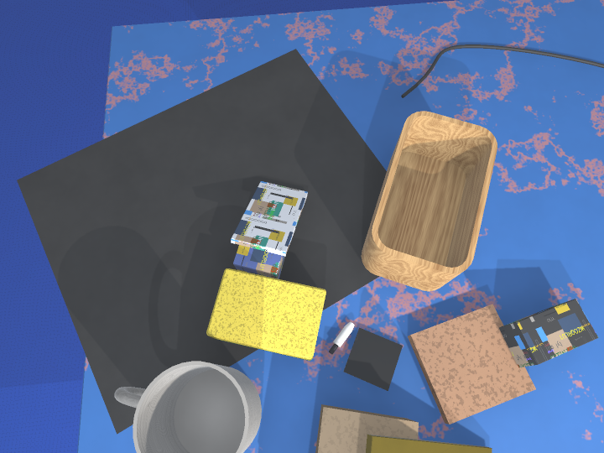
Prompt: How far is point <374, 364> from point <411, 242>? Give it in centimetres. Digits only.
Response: 14

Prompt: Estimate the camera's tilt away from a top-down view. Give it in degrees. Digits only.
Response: 20

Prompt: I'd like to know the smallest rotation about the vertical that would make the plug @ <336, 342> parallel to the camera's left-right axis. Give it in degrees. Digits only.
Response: 52

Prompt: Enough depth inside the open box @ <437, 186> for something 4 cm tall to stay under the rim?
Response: yep

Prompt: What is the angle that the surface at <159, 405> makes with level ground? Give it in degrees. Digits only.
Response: 90

